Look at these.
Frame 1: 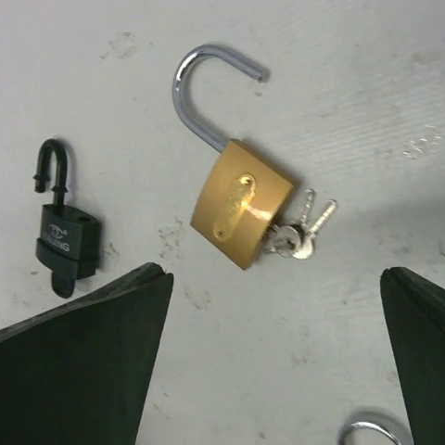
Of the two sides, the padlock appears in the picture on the left.
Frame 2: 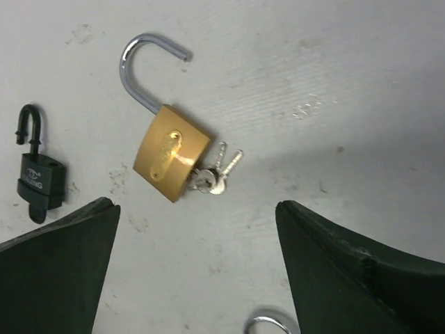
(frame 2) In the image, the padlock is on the left.
